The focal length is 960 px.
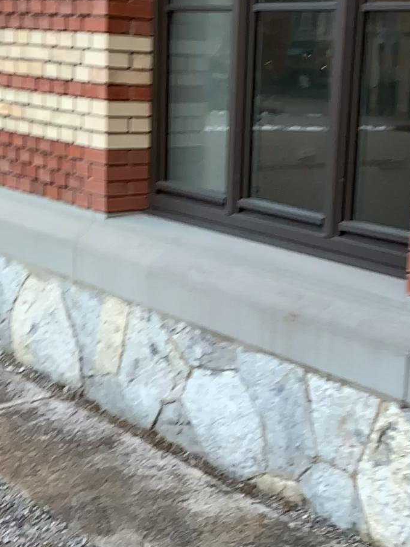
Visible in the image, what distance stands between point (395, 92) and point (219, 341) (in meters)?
1.11

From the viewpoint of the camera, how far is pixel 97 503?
339 centimetres

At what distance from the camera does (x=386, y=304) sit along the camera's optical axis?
119 inches

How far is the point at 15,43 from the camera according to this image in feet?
15.3

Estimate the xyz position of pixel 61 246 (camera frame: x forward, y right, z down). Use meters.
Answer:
(4.38, -0.65, -0.12)

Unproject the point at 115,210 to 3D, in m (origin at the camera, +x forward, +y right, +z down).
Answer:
(4.36, -0.40, -0.29)

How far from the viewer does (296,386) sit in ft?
10.8

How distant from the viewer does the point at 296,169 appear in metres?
3.67

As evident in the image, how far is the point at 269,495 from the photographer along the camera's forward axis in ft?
11.3

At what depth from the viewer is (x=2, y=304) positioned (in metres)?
4.86

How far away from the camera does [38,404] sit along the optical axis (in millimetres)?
4261

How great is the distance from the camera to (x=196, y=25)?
4.08 m

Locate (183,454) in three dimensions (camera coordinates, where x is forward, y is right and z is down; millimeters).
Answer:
(3787, -85, 713)
